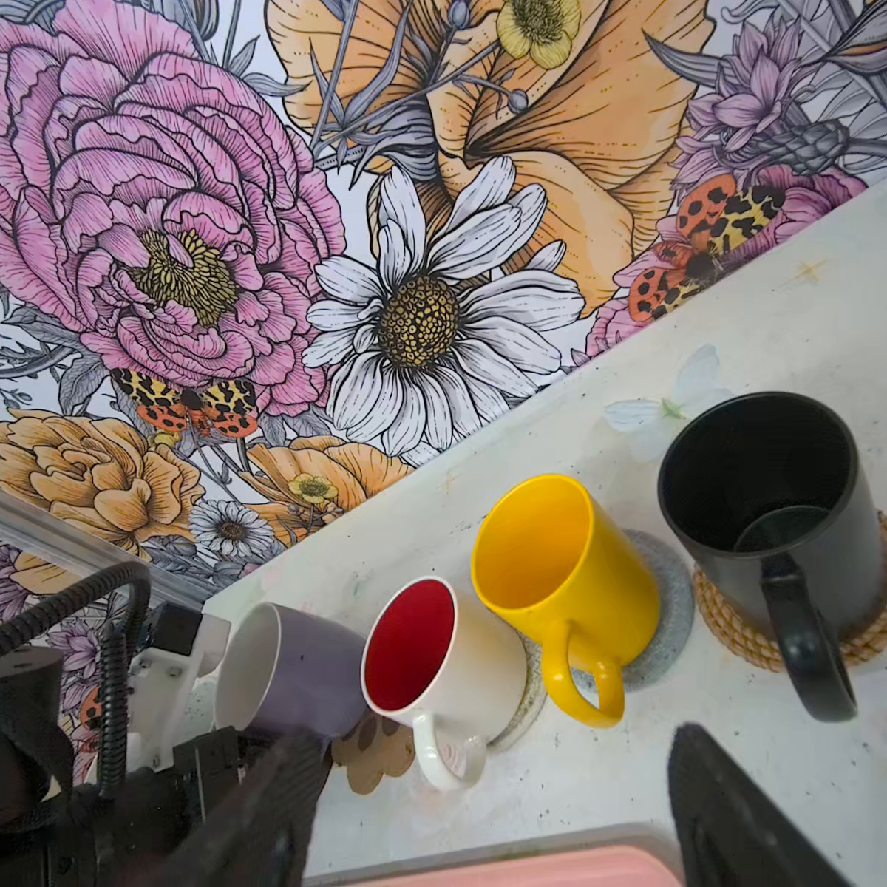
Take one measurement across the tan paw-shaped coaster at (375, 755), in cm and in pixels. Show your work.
Actual size: about 5.4 cm
Edge pixels: (358, 725), (393, 778)
Size in the image = sqrt((393 - 358)^2 + (778 - 725)^2) = 64 px
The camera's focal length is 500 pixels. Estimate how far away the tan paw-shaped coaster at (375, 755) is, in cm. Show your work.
Depth = focal length * actual size / size in the image = 500 * 5.4 / 64 = 42.2 cm
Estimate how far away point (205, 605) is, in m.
0.80
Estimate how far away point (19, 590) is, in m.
0.68
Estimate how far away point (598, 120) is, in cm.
39.5
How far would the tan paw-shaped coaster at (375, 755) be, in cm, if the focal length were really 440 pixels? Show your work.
Depth = focal length * actual size / size in the image = 440 * 5.4 / 64 = 37.1 cm
